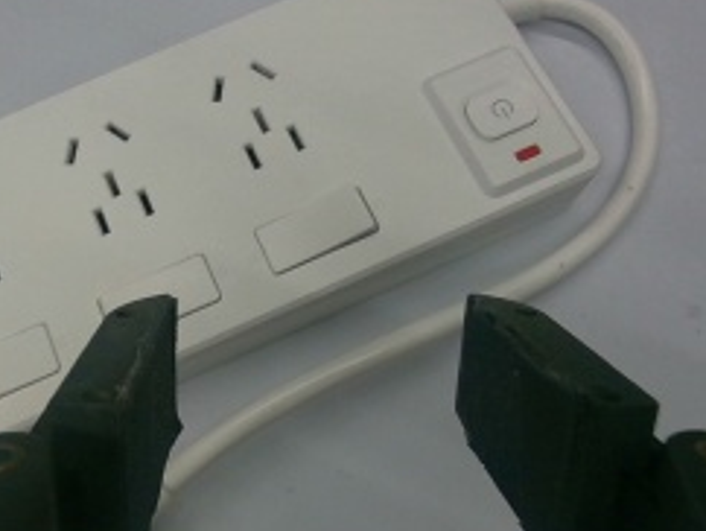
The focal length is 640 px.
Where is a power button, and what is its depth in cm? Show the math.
Pixel: (500, 109)
Endpoints: (471, 124), (532, 97)
Size in the image = √((532 - 471)² + (124 - 97)²) = 67 px
Actual size ≈ 1.8 cm
Distance from the camera = focal length · actual size / size in the image = 640 · 1.8 / 67 = 17.2 cm
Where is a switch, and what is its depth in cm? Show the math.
Pixel: (334, 223)
Endpoints: (265, 255), (367, 204)
Size in the image = √((367 - 265)² + (255 - 204)²) = 114 px
Actual size ≈ 2.9 cm
Distance from the camera = focal length · actual size / size in the image = 640 · 2.9 / 114 = 16.3 cm
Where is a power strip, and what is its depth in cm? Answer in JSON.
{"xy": [269, 170], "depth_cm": 16.8}
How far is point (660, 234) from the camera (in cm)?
18.1
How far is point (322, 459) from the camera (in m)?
0.172
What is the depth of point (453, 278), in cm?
18.2
